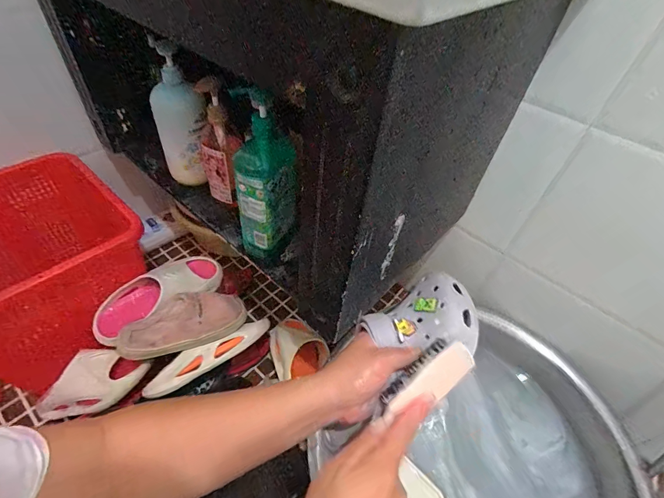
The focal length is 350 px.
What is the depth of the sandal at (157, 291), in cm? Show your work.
Edge pixels: (92, 332), (218, 263)
Actual span ≈ 30.4 cm
Apparent span = √((218 - 92)² + (332 - 263)²) = 144 px
Distance = focal length × actual span / apparent span = 350 × 30.4 / 144 = 73.9 cm
